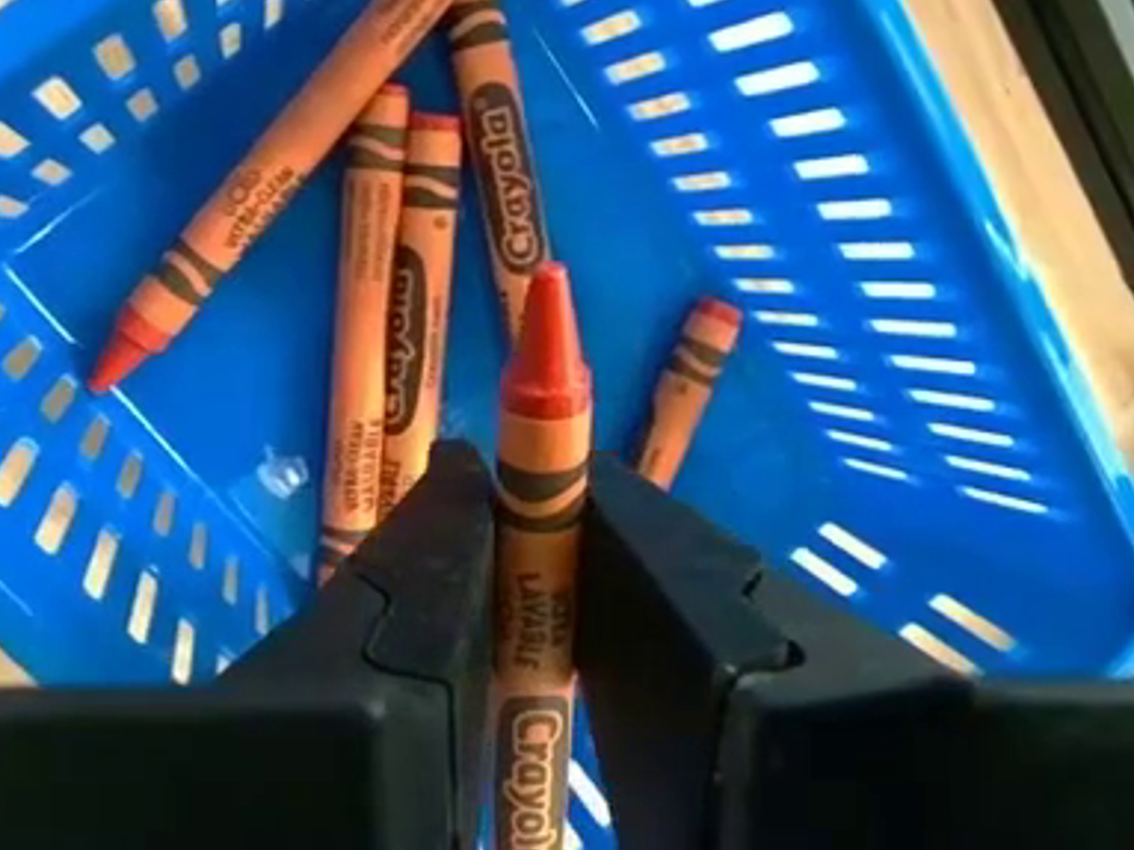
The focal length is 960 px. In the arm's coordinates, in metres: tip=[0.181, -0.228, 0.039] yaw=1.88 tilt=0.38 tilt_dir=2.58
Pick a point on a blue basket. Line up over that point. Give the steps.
Blue basket: at (874, 232)
Spot straight below the gripper: (440, 407)
Offset right in the picture: about 0.052 m
Offset up in the picture: about 0.028 m
Picture right, in the arm's axes = (cos(yaw), sin(yaw)) = (cos(1.88), sin(1.88)) = (-0.304, 0.953)
Picture up, in the arm's axes = (-sin(yaw), cos(yaw)) = (-0.953, -0.304)
Move = offset right * picture right + offset up * picture up = 0.052 * (-0.304, 0.953) + 0.028 * (-0.953, -0.304) = (-0.042, 0.041) m
New position = tip + move = (0.181, -0.228) + (-0.042, 0.041) = (0.139, -0.187) m
Distance to move = sqrt((-0.042)^2 + 0.041^2) = 0.059 m
Lined up before the move (within 0.02 m)? 0.059 >= 0.02, so no
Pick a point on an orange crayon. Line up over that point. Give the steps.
Orange crayon: at (546, 422)
Spot straight below the gripper: (440, 407)
Offset right in the picture: about -0.009 m, after correcting for the viewing angle (in raw pixels, the point is right of the landing spot)
Offset up in the picture: about 0.012 m
Picture right, in the arm's axes = (cos(yaw), sin(yaw)) = (cos(1.88), sin(1.88)) = (-0.304, 0.953)
Picture up, in the arm's axes = (-sin(yaw), cos(yaw)) = (-0.953, -0.304)
Move = offset right * picture right + offset up * picture up = -0.009 * (-0.304, 0.953) + 0.012 * (-0.953, -0.304) = (-0.009, -0.012) m
New position = tip + move = (0.181, -0.228) + (-0.009, -0.012) = (0.172, -0.240) m
Distance to move = sqrt((-0.009)^2 + (-0.012)^2) = 0.015 m
Lined up before the move (within 0.02 m)? 0.015 < 0.02, so yes
